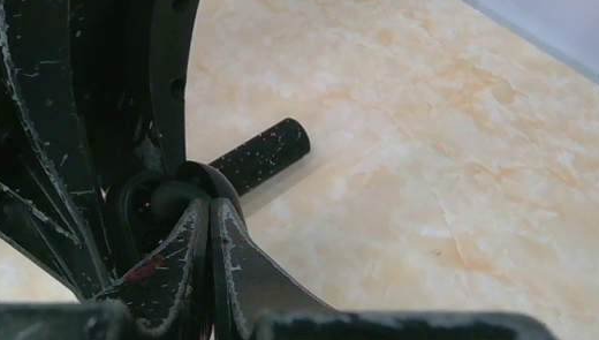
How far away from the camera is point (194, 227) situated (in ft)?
0.38

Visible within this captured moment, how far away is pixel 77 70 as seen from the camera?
0.554 feet

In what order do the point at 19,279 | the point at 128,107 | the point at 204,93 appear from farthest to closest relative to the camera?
1. the point at 204,93
2. the point at 19,279
3. the point at 128,107

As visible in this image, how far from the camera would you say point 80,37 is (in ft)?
0.52

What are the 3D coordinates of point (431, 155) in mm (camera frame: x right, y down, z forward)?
(121, -15, 489)

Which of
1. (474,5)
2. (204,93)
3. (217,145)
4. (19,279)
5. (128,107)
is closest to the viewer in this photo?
(128,107)

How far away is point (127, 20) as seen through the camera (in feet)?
0.55

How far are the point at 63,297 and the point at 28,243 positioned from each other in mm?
257

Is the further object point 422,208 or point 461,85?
point 461,85

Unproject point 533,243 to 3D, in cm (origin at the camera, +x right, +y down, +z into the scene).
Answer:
(18.8, 5.9, 44.1)

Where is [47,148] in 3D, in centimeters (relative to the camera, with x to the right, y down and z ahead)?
(-7.6, -0.6, 14.2)

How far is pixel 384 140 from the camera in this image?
1.634ft

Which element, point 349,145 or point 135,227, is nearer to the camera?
point 135,227

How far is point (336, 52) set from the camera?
22.28 inches

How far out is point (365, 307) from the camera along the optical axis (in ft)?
1.33

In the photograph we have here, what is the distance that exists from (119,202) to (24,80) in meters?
0.05

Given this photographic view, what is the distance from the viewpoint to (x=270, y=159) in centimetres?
44.6

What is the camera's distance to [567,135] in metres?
0.51

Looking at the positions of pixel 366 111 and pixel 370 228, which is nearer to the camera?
pixel 370 228

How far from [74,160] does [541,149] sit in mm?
454

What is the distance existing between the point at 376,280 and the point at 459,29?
0.33 m

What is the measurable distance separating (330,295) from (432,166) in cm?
15.9

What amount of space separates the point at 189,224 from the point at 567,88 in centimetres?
52.4
